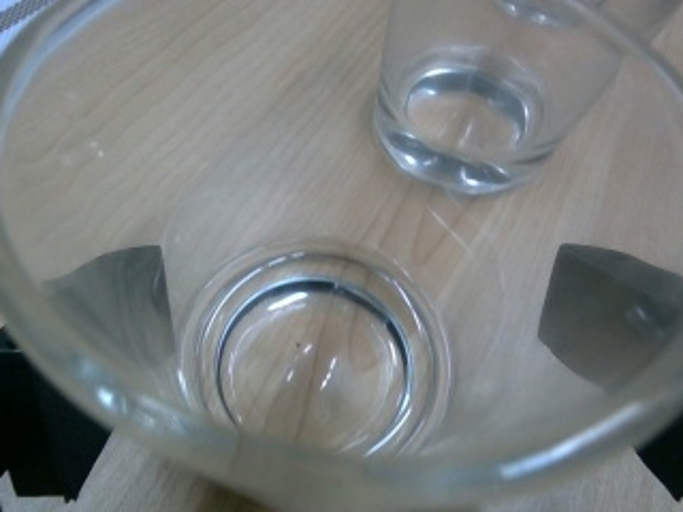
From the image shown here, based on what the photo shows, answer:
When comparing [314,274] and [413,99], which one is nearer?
[314,274]

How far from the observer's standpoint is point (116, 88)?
0.16m

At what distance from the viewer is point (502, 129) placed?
16.8 centimetres

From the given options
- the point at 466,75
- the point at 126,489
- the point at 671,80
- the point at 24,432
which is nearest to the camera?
the point at 24,432

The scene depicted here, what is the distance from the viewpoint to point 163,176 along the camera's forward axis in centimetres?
14.4

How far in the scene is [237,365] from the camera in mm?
113

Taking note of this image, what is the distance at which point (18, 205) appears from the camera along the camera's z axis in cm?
12.1

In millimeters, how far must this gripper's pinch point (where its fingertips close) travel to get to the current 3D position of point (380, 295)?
17

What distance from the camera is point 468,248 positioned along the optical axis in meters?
0.14

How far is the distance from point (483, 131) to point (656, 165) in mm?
66

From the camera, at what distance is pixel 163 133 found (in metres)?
0.15

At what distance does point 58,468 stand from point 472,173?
13.8 cm

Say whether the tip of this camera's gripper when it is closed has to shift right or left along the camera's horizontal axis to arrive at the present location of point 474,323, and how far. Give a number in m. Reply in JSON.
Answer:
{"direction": "right", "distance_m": 0.028}

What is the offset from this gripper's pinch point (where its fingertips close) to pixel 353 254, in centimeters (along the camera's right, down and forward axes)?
(0.0, -0.7, 2.1)

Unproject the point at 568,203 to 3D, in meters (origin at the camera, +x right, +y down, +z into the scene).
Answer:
(0.073, -0.017, 0.154)

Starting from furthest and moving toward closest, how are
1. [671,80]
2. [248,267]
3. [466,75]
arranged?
[671,80], [466,75], [248,267]

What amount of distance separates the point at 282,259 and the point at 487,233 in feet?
0.21

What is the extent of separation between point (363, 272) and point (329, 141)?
54 millimetres

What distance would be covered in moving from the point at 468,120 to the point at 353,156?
0.04 metres

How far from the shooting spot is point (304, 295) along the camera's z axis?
0.12 metres

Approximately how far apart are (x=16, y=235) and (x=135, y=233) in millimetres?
29

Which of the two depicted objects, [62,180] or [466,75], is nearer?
[62,180]

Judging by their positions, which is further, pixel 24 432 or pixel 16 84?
pixel 16 84

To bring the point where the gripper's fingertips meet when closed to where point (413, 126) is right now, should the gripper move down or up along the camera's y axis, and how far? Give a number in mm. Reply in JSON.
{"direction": "up", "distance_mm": 50}

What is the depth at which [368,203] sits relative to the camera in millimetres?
147

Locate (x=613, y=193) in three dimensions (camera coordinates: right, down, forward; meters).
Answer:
(0.093, -0.022, 0.164)

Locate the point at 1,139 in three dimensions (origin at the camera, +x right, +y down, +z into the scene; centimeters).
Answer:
(-10.9, -3.7, 14.0)
